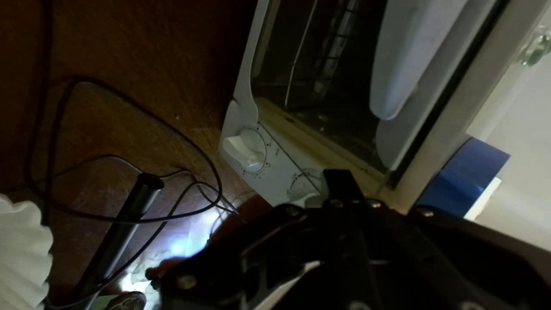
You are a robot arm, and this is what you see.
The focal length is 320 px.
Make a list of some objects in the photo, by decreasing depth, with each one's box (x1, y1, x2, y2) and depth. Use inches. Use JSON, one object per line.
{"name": "black cylindrical tube", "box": [70, 173, 164, 310], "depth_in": 9.4}
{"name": "black cable", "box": [23, 0, 53, 225], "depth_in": 7.2}

